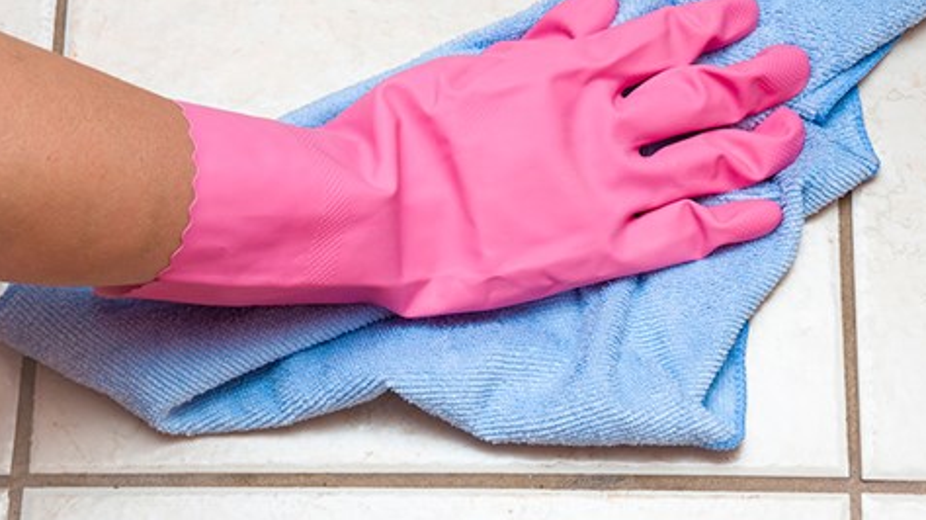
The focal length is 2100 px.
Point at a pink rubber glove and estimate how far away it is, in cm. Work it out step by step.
Location: (497, 169)
Endpoints: (98, 292), (801, 86)
Apparent span = √((801 - 98)² + (292 - 86)²) = 733 px
Actual span ≈ 28.9 cm
Depth = focal length · actual span / apparent span = 2100 · 28.9 / 733 = 82.8 cm
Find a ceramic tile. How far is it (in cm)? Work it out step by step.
Location: (436, 446)
Endpoints: (32, 464), (841, 382)
Apparent span = √((841 - 32)² + (464 - 382)²) = 813 px
Actual span ≈ 33.0 cm
Depth = focal length · actual span / apparent span = 2100 · 33.0 / 813 = 85.2 cm
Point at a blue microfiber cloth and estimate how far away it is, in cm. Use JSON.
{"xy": [610, 325], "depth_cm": 83.8}
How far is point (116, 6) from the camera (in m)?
0.898
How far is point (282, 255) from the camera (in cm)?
79.9
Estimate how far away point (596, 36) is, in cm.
85.0
